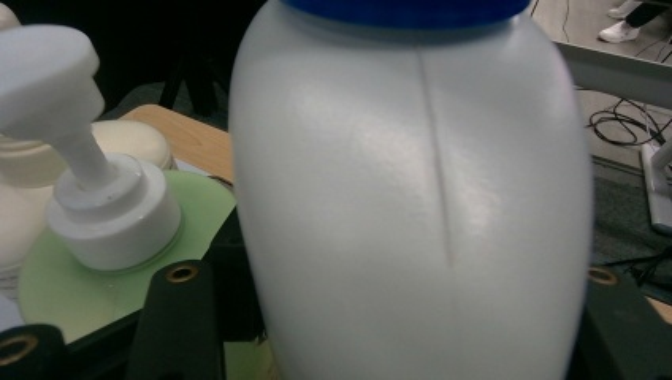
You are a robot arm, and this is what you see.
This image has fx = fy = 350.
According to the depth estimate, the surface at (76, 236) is 10 cm from the camera.
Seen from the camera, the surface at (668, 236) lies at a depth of 118 cm.
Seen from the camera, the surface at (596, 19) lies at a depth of 200 cm.
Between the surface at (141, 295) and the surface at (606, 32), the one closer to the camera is the surface at (141, 295).
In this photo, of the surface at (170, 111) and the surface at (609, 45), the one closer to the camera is the surface at (170, 111).
